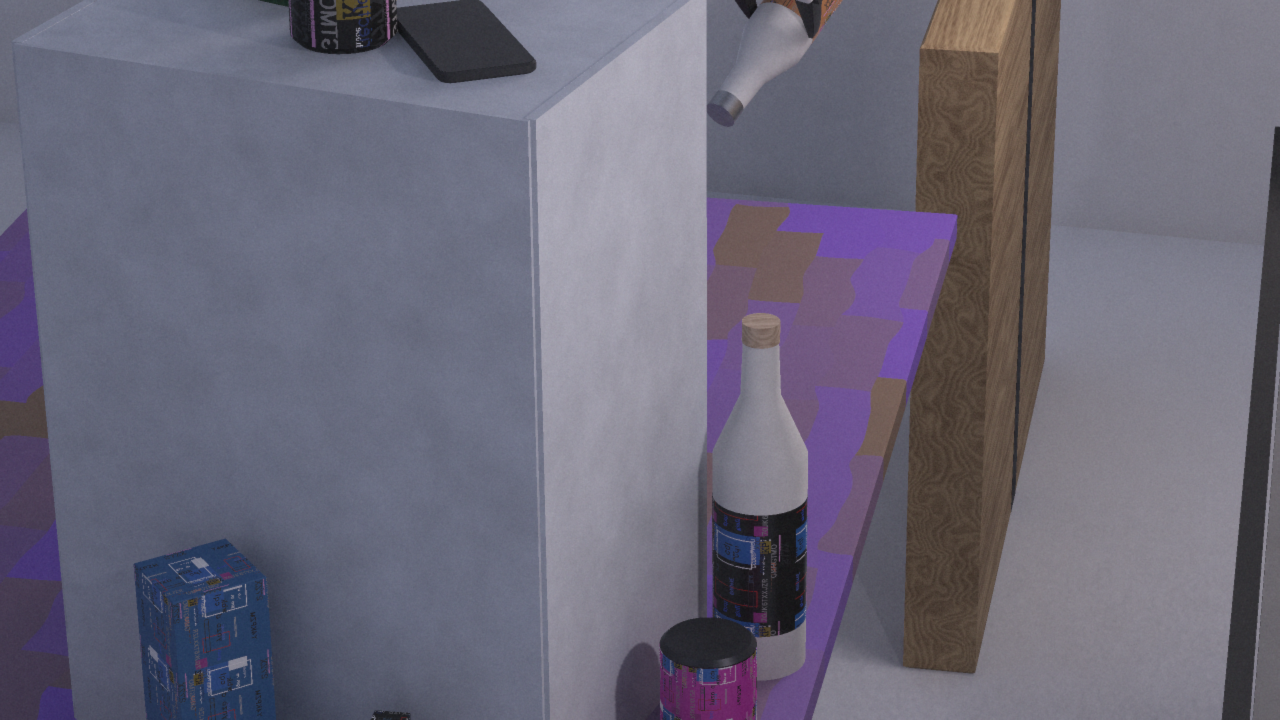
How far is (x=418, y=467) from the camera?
2.44m

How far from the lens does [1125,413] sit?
182.95 inches

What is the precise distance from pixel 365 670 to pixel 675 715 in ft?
0.78

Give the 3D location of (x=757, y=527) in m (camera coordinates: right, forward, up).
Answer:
(0.093, 2.663, -0.132)

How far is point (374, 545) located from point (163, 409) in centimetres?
19.0

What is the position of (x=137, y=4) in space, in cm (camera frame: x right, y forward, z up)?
(-37.4, 251.2, 26.4)

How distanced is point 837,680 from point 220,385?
1.65 meters

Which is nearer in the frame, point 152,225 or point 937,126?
point 152,225

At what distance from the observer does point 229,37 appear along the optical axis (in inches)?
96.20

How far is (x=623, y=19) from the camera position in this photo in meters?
2.47

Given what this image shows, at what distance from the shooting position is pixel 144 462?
2.54m

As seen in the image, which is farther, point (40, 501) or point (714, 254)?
point (714, 254)

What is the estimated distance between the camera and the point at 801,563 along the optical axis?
2.70 m

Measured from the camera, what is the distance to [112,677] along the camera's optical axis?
2.64m

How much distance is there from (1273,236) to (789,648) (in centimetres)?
79.5

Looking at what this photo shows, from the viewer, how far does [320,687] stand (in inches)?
100.69
